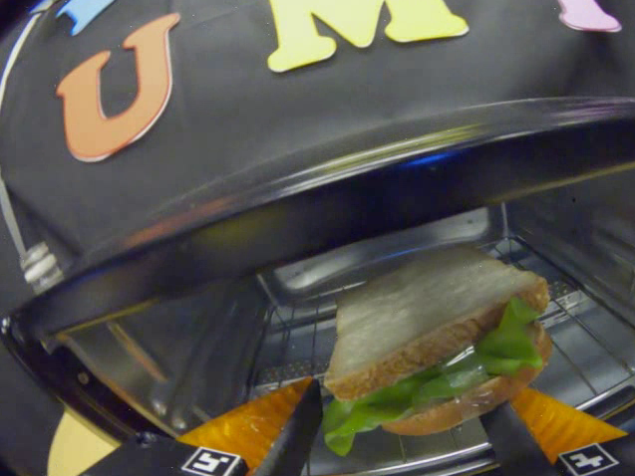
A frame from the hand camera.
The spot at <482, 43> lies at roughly 41.4 centimeters from the camera.
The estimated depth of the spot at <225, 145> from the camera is 43.1 centimeters.
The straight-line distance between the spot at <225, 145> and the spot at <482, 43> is 47.6 centimeters.
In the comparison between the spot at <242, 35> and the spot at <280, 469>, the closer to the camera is the spot at <280, 469>.
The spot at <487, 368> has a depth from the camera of 8.6 centimeters.
